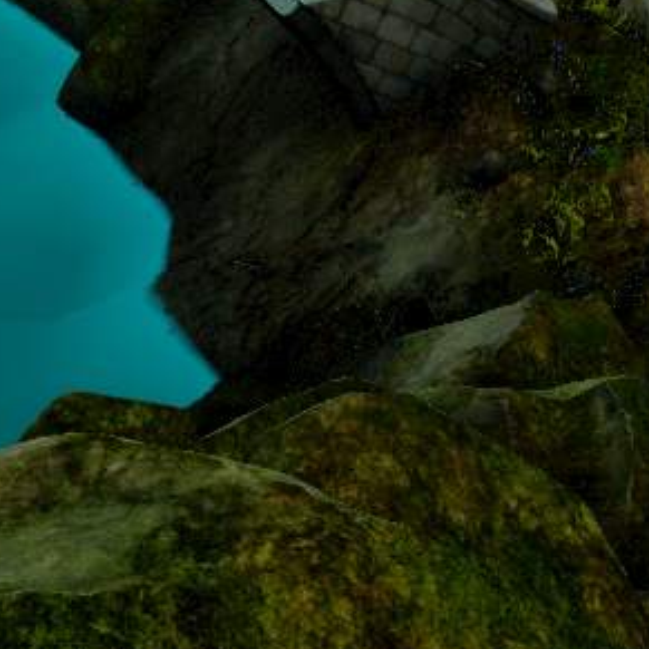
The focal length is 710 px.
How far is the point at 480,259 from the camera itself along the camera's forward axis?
1223 cm

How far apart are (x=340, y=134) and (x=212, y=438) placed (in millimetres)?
9599

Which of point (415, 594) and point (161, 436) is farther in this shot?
point (161, 436)

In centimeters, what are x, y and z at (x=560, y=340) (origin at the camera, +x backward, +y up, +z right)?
(-899, -22, 312)

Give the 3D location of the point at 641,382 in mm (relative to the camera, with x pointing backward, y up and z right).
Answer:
(-7044, -613, 3332)

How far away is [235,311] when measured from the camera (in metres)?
14.8

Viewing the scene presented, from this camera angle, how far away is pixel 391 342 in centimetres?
1224

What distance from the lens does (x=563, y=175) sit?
1201 centimetres

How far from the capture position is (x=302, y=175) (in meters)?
14.9

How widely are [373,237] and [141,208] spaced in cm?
661

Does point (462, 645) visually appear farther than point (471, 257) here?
No

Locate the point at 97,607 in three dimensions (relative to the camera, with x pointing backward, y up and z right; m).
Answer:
(-2.68, -1.05, -0.82)

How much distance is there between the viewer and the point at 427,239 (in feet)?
41.8

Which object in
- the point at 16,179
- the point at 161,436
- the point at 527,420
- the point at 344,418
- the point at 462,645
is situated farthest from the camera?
the point at 16,179

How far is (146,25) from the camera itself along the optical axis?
17753mm

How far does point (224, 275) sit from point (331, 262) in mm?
2574

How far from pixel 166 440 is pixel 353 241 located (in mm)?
6162

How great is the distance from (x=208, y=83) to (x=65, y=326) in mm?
6081

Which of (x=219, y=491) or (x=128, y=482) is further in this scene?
(x=128, y=482)

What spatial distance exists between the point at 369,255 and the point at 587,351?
5065 mm

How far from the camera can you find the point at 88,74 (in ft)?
56.3

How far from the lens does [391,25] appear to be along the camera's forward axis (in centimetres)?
1253

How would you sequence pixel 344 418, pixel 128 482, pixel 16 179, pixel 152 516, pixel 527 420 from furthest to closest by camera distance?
pixel 16 179 > pixel 527 420 > pixel 344 418 > pixel 128 482 > pixel 152 516
